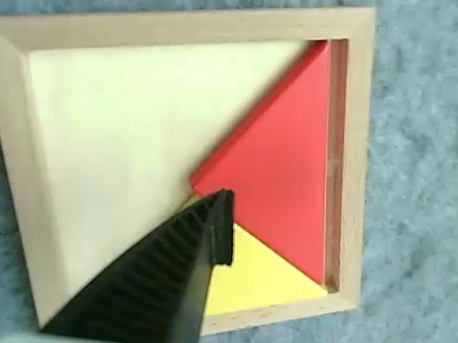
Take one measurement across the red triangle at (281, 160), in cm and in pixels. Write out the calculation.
Actual size ≈ 4.3 cm
Endpoints: (206, 158), (326, 162)
Size in pixels = sqrt((326 - 206)^2 + (162 - 158)^2) = 120 px
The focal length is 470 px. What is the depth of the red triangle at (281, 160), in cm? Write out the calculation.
Distance from the camera = focal length * actual size / size in pixels = 470 * 4.3 / 120 = 16.8 cm
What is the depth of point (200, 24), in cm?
14.4
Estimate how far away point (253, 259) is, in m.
0.171
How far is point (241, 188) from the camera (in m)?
0.162
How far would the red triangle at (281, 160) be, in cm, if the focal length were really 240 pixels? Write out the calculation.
Distance from the camera = focal length * actual size / size in pixels = 240 * 4.3 / 120 = 8.6 cm
